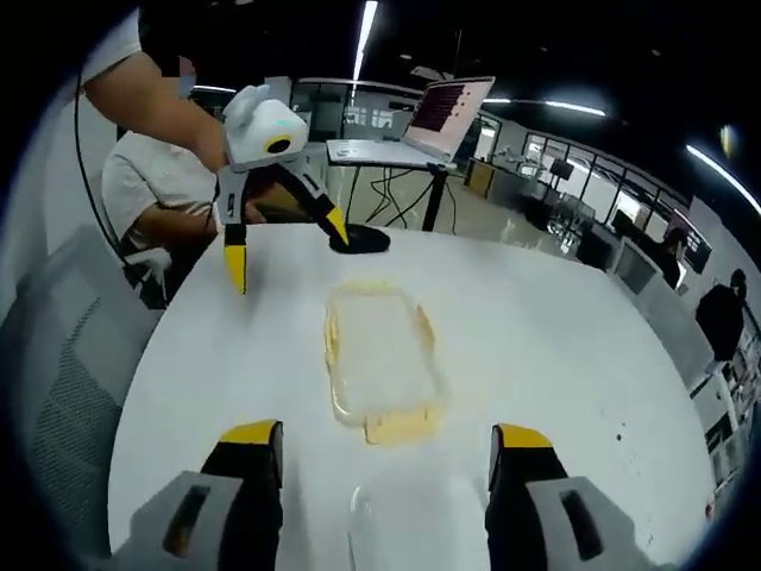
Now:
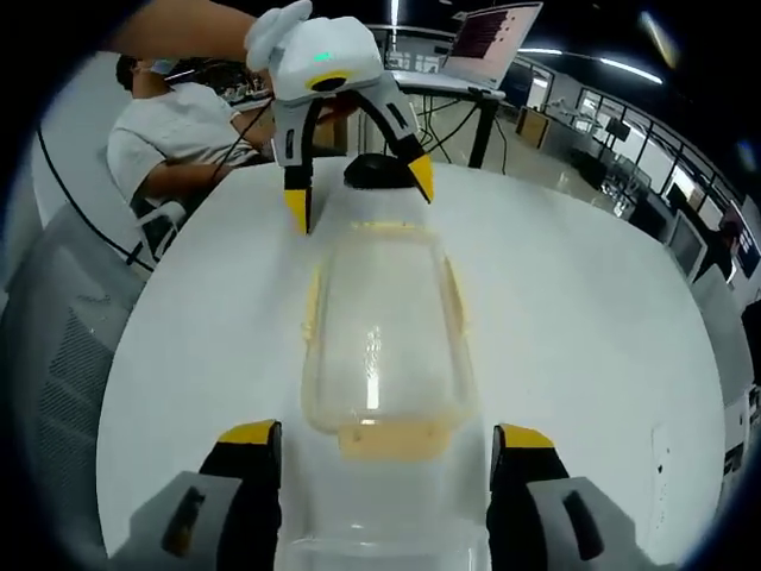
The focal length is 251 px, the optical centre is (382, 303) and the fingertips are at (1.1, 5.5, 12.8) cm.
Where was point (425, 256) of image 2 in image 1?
[401, 304]
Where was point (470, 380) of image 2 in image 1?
[444, 382]
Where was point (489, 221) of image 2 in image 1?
[445, 275]
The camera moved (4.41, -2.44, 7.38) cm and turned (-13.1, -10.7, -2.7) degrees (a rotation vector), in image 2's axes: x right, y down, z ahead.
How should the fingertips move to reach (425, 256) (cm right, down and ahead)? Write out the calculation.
Match in image 1: (401, 304)
Lens distortion: small
Without the rotation = (401, 304) rotated by (13.1, 10.7, 2.7) degrees = (452, 247)
Disparity in x = 452 - 425 = 27 px
Pixels from centre = 452 - 382 = 70 px
Depth = (focal length * move right - pixels from centre * move ahead) / disparity = (251 * 4.41 - 70 * 7.38) / 27 = (1106.91 - 516.6) / 27 = 590.31 / 27 = 21.9 cm
Right of the camera ≈ 3.9 cm
Down from the camera ≈ -4.3 cm
From the fingertips = (right, down, depth) - fingertips = (3.9, -4.3, 21.9) - (1.1, 5.5, 12.8) = (2.8, -9.8, 9.1) cm
Between the fingers? no
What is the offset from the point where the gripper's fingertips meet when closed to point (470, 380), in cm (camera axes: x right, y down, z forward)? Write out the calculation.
Match in image 1: (444, 382)
Lens distortion: small
Without the rotation = (444, 382) rotated by (13.1, 10.7, 2.7) degrees = (490, 329)
Disparity in y = 329 - 380 = -51 px
Pixels from centre = 329 - 303 = 26 px
Depth = (focal length * move down - pixels from centre * move ahead) / disparity = (251 * (-2.44) - 26 * 7.38) / (-51) = (-612.44 - 191.88) / (-51) = -804.32 / (-51) = 15.8 cm
Right of the camera ≈ 6.0 cm
Down from the camera ≈ 5.2 cm
From the fingertips = (right, down, depth) - fingertips = (6.0, 5.2, 15.8) - (1.1, 5.5, 12.8) = (4.9, -0.3, 3.0) cm
Between the fingers? no
